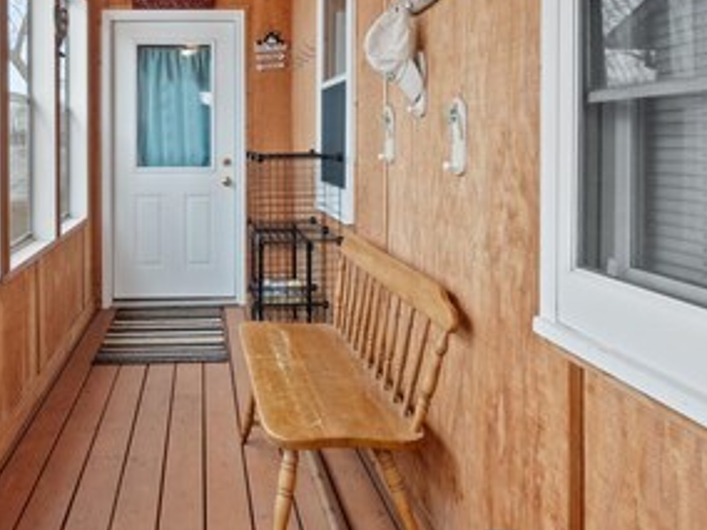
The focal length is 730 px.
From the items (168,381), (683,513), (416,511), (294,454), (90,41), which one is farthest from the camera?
(90,41)

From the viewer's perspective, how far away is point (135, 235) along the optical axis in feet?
15.6

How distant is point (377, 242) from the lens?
2.74m

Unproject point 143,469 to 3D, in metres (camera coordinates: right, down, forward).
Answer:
(-0.75, 0.70, 2.63)

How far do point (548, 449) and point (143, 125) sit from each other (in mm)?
3805

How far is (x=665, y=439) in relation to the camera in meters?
1.20

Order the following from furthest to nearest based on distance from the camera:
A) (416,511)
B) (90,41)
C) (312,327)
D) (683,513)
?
(90,41) > (312,327) > (416,511) > (683,513)

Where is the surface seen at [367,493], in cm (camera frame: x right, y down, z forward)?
(2, 73, 262)

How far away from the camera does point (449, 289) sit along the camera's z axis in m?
1.99

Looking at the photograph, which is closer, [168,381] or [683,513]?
[683,513]

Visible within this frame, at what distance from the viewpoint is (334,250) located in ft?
12.0

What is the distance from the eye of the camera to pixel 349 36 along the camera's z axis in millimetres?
3070

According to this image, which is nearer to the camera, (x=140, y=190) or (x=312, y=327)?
(x=312, y=327)

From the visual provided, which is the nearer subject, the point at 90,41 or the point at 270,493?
the point at 270,493

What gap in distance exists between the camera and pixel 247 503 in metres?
2.47

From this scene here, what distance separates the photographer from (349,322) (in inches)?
112

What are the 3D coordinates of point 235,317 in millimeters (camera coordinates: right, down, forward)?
(-750, 306, 4553)

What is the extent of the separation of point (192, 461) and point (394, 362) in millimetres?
910

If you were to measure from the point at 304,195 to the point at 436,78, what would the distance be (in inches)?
105

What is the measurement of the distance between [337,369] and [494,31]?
124cm

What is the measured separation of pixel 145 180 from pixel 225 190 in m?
0.54

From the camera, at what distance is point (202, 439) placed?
2.90 meters

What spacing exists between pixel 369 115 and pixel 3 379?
167 cm
